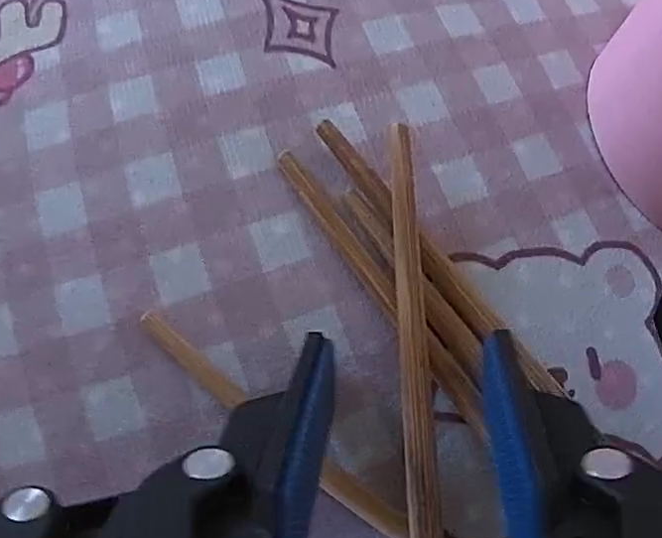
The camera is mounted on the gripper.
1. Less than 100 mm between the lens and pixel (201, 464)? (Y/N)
Y
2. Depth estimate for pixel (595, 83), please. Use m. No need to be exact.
approx. 0.16 m
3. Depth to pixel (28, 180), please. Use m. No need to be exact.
approx. 0.14 m
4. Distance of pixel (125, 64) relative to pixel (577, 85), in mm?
approx. 128 mm
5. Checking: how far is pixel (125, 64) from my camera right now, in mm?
approx. 149 mm
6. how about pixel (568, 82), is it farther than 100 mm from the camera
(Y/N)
Y
